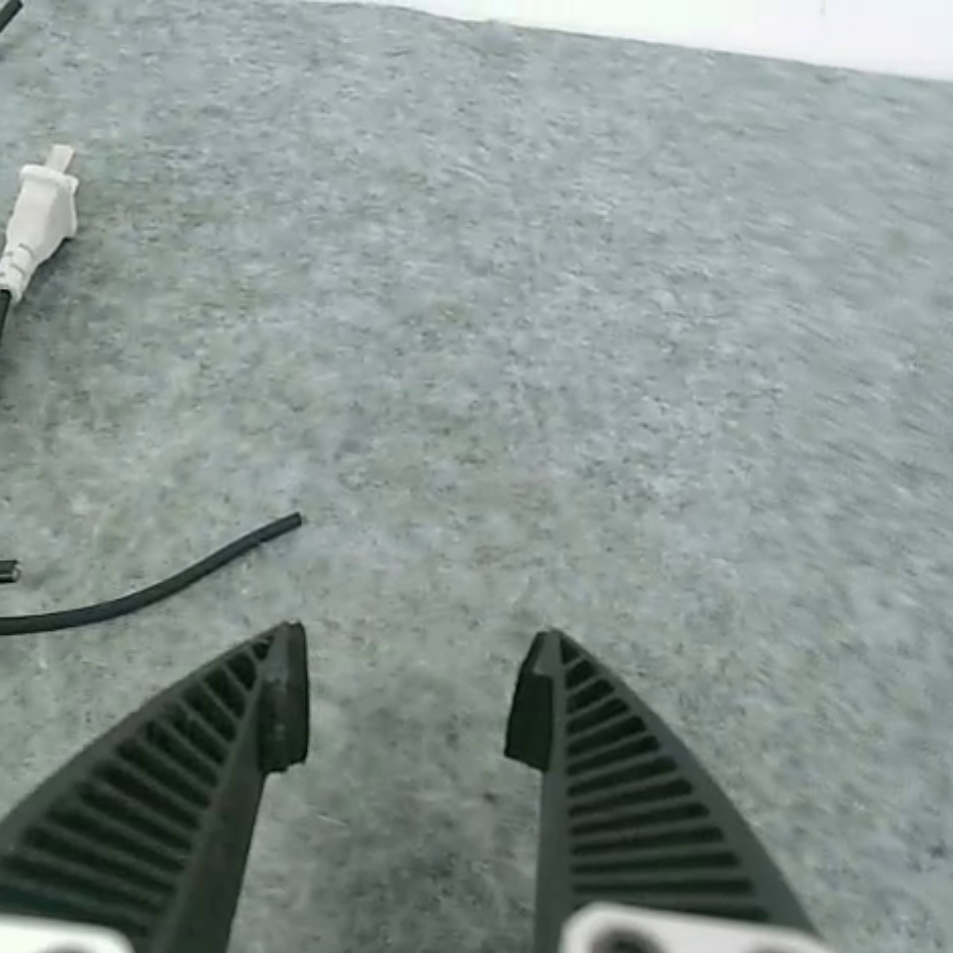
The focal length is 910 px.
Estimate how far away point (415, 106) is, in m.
0.34
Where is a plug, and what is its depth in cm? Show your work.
Position in the image: (41, 205)
Edge pixels: (11, 216), (75, 233)
Size in the image = sqrt((75 - 11)^2 + (233 - 216)^2) = 66 px
Actual size: about 1.8 cm
Distance = focal length * actual size / size in the image = 910 * 1.8 / 66 = 24.8 cm
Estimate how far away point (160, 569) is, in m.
0.21
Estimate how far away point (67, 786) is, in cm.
9.2
